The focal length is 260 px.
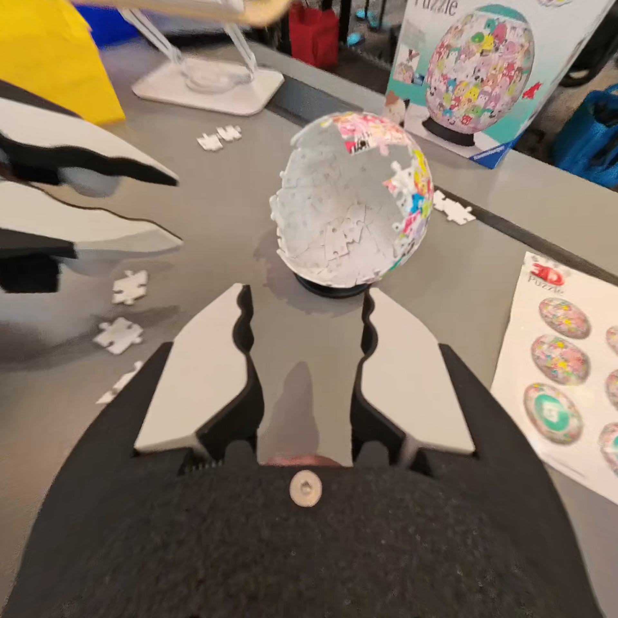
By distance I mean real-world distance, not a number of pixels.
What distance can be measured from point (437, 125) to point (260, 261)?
33.4 cm

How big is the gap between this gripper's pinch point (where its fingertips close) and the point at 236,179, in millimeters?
269

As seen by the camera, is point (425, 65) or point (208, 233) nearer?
point (208, 233)

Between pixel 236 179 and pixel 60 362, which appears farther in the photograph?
pixel 236 179

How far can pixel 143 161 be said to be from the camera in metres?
0.17

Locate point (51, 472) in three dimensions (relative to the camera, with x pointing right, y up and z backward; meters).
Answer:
(-0.177, -0.113, -0.178)

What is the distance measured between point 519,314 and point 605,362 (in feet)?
0.24

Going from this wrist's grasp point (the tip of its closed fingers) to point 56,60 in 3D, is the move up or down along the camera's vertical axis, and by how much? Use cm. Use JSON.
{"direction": "up", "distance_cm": 29.1}

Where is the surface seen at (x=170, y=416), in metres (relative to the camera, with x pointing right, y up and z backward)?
(-0.035, -0.027, -0.065)

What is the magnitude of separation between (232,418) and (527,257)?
352mm

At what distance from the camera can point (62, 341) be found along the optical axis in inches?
8.81

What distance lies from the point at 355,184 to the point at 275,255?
0.12 metres

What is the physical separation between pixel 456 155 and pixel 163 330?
0.45m

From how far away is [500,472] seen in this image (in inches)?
2.20

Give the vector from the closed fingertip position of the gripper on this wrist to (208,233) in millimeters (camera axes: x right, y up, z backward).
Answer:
(-113, 75, -148)

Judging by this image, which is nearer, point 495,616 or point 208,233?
point 495,616

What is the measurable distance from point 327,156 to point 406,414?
0.17m

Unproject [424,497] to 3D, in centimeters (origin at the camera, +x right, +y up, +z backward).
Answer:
(2.1, -3.5, -4.8)

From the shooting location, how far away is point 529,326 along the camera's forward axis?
24.4 centimetres

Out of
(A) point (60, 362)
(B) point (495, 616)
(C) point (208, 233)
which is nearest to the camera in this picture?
(B) point (495, 616)

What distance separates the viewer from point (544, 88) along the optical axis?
0.927ft

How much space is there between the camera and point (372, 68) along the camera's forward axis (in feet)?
6.87

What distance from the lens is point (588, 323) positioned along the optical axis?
0.25 m

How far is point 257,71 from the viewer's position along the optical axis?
0.49m

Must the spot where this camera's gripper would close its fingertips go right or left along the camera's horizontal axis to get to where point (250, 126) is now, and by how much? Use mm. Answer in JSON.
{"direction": "left", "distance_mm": 91}

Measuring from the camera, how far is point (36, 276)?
144 millimetres

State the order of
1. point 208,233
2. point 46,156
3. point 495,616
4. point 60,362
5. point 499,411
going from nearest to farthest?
point 495,616, point 499,411, point 46,156, point 60,362, point 208,233
